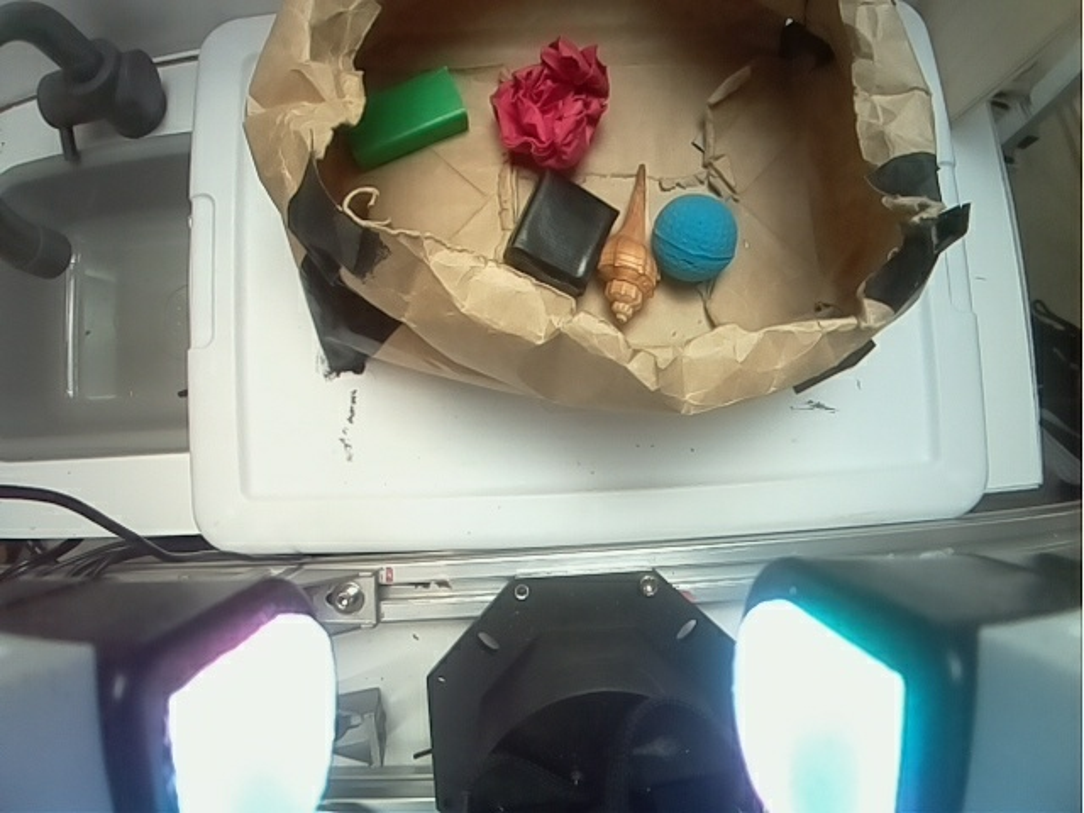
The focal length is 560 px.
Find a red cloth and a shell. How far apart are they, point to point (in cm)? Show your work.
Red cloth: at (551, 105), depth ≈ 26.0 cm
Shell: at (627, 263), depth ≈ 25.4 cm
Offset in the image plane ≈ 8.5 cm
Depth offset = 26.0 - 25.4 = 0.6 cm
Straight-line distance = √(offset in the image plane² + depth offset²) = √(8.5² + 0.6²) = 8.5 cm
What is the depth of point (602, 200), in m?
0.27
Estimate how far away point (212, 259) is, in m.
0.29
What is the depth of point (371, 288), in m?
0.18
